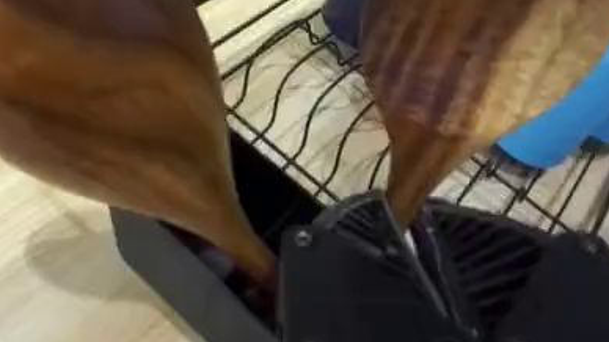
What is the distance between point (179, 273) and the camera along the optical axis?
241 millimetres

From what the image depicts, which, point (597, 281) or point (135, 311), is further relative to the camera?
point (135, 311)

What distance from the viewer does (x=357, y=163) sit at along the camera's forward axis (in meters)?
0.41

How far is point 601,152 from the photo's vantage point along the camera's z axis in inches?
19.44

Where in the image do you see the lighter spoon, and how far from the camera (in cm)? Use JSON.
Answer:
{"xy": [495, 11], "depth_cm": 16.1}

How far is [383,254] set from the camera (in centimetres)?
15.3

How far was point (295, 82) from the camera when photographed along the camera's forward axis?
43.9cm

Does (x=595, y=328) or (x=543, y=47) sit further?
(x=543, y=47)

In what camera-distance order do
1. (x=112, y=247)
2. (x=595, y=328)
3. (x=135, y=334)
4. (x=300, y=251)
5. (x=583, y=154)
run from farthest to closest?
(x=583, y=154) → (x=112, y=247) → (x=135, y=334) → (x=300, y=251) → (x=595, y=328)

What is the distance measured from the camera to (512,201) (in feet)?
1.41

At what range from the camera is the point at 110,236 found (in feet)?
1.09

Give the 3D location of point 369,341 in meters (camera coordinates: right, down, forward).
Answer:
(0.014, 0.036, 0.122)

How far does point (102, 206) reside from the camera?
13.40 inches

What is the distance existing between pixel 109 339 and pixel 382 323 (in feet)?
0.72

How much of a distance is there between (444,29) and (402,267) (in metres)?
0.07

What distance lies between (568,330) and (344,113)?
0.32 meters

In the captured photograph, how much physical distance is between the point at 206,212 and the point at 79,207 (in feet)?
0.62

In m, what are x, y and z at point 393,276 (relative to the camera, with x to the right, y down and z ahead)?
(0.022, 0.026, 0.143)

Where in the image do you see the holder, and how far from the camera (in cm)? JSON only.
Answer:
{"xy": [190, 286], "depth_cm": 24.0}

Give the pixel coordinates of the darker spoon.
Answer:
(71, 74)
